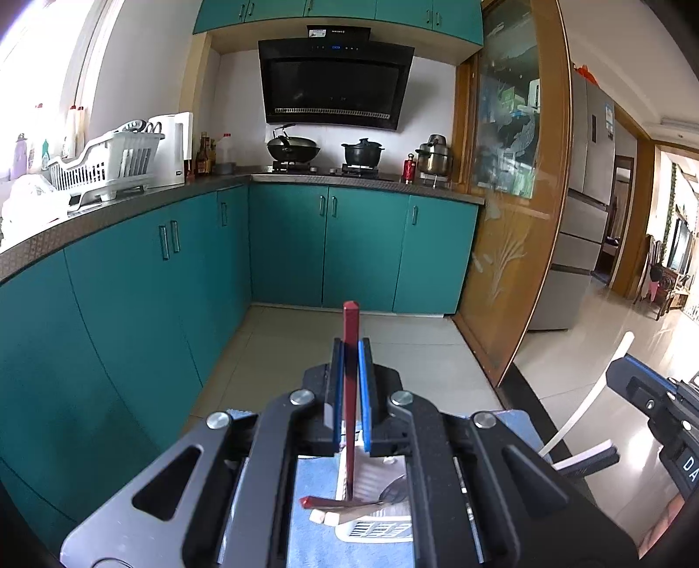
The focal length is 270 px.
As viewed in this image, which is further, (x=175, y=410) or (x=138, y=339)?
(x=175, y=410)

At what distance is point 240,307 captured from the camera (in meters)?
1.341

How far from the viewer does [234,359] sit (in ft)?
3.692

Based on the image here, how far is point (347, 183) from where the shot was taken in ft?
4.283

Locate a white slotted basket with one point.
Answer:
(379,527)

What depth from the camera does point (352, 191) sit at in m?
1.331

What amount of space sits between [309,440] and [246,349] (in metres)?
1.276

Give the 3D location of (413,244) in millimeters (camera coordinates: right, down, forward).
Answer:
(351, -186, 1449)

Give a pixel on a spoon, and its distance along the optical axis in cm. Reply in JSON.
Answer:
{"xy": [396, 487], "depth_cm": 16.8}

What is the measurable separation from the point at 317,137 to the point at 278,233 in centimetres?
77.4

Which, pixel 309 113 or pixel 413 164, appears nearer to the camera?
pixel 309 113

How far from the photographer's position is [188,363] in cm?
79.8

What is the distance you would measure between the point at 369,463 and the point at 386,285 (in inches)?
53.59

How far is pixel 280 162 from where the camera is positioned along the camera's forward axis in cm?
144.2

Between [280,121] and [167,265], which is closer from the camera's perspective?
[167,265]

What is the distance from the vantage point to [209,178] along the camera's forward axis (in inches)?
37.48

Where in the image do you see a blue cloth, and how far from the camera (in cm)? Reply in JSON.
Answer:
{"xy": [315, 481], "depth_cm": 27.9}

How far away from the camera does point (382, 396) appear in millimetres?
83

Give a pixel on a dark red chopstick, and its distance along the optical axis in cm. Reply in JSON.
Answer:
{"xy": [350, 350], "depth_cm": 11.9}

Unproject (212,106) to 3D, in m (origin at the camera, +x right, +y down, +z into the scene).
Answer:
(-0.990, -1.239, 1.468)

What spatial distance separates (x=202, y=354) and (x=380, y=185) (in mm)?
1138
